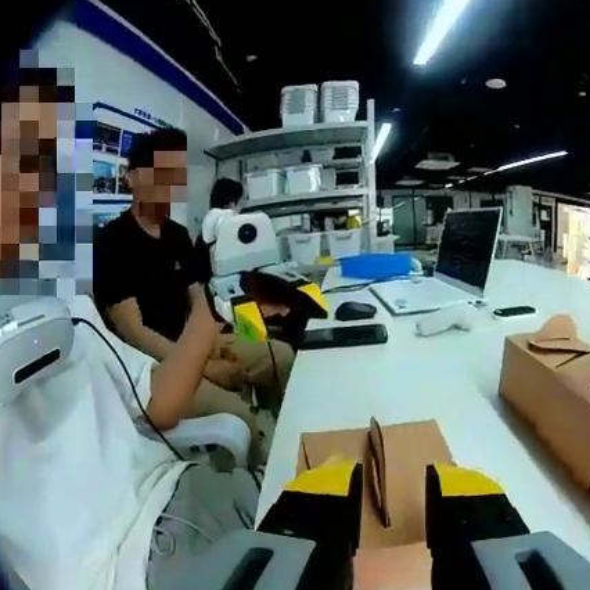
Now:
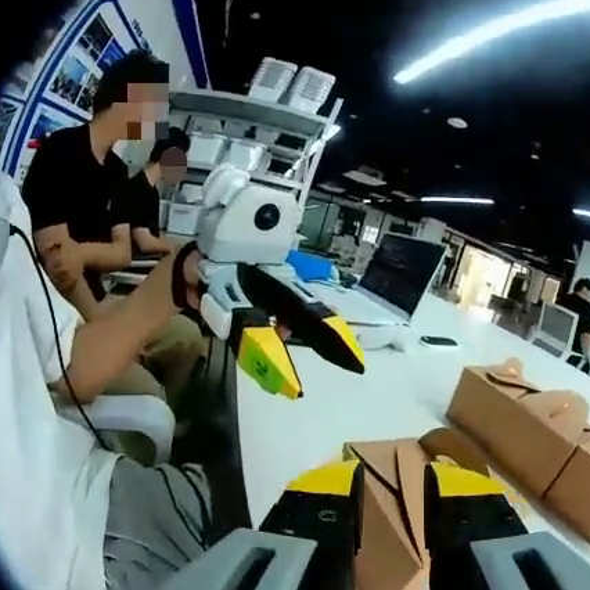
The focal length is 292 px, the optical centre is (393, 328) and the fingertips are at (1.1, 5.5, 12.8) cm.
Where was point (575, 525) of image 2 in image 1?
out of view
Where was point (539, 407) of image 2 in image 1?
[581, 376]
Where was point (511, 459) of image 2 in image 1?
[556, 441]
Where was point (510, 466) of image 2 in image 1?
[556, 450]
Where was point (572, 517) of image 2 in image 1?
out of view
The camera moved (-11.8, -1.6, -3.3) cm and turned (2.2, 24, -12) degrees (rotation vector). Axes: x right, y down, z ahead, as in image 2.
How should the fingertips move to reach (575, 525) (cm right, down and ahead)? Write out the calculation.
Match in image 1: out of view, so can't triangulate
Depth by eye ≈ 21.7 cm
Right of the camera ≈ 20.0 cm
Down from the camera ≈ 21.7 cm
Offset = (right, down, depth) - fingertips = (20.0, 21.7, 21.7) - (1.1, 5.5, 12.8) = (18.9, 16.2, 8.9) cm
Is that point where the fingertips would close? no
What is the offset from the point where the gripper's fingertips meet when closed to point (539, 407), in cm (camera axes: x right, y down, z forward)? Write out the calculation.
Match in image 1: (581, 376)
Lens distortion: large, but it mostly cancels out here
With the camera's turn undone = (581, 376) rotated by (-2.2, -24, 12) degrees = (427, 401)
Parallax in x = 427 - 539 = -112 px
Pixels from centre = 427 - 393 = 34 px
Depth = (focal length · move right - pixels from centre · move ahead) / parallax = (292 · (-11.8) - 34 · (-3.3)) / (-112) = (-3445.6 - (-112.2)) / (-112) = -3333.4 / (-112) = 29.8 cm
Right of the camera ≈ 16.9 cm
Down from the camera ≈ 9.2 cm
Offset = (right, down, depth) - fingertips = (16.9, 9.2, 29.8) - (1.1, 5.5, 12.8) = (15.8, 3.7, 17.0) cm
Is that point where the fingertips would close? no
